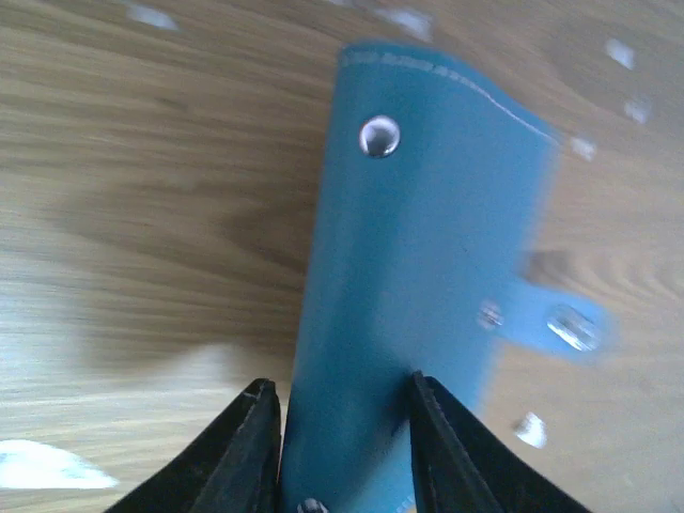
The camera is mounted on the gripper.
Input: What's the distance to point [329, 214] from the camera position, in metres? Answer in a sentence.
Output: In camera coordinates, point [329, 214] has a depth of 0.09 m.
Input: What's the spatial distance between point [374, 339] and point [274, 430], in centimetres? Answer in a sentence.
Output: The straight-line distance between point [374, 339] and point [274, 430] is 3 cm.
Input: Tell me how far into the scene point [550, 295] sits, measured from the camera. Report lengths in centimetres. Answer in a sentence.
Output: Point [550, 295] lies at roughly 16 cm from the camera.
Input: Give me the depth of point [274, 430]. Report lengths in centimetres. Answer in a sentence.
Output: The camera sees point [274, 430] at a depth of 9 cm.
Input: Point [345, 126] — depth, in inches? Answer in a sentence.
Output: The distance between the lens and point [345, 126] is 3 in.
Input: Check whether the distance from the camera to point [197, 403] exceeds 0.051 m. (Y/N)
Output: Y.
